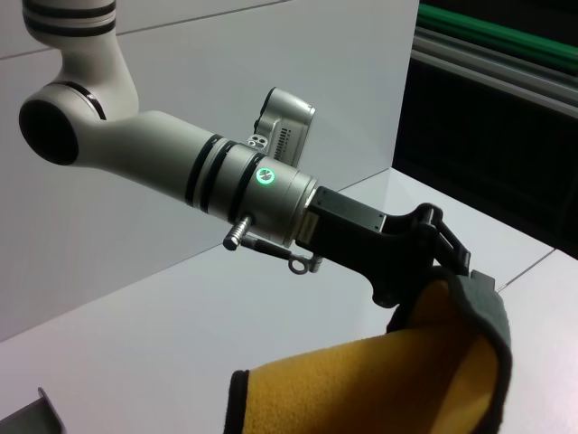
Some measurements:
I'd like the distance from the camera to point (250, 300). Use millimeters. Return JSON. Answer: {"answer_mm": 842}
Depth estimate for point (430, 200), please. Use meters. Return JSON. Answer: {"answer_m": 1.073}
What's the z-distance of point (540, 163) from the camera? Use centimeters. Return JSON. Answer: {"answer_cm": 217.7}
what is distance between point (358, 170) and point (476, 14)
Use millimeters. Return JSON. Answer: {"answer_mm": 1604}
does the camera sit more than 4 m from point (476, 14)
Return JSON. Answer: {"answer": false}
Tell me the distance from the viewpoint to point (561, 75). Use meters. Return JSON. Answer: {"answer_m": 2.091}
